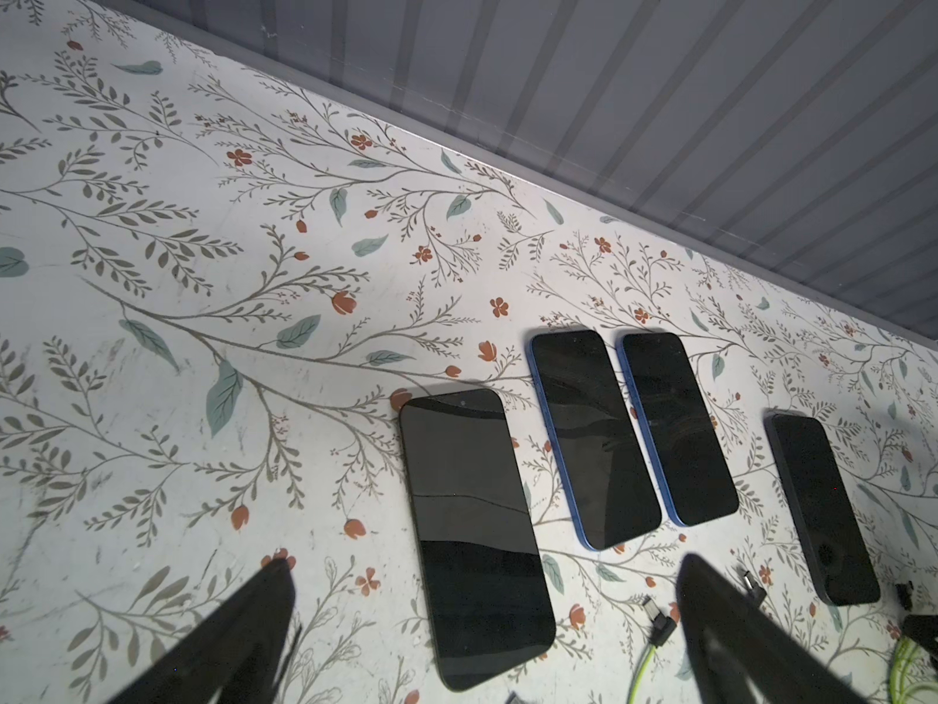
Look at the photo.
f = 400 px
gap fingertips the black phone at column 480, row 561 = 0.145 m.
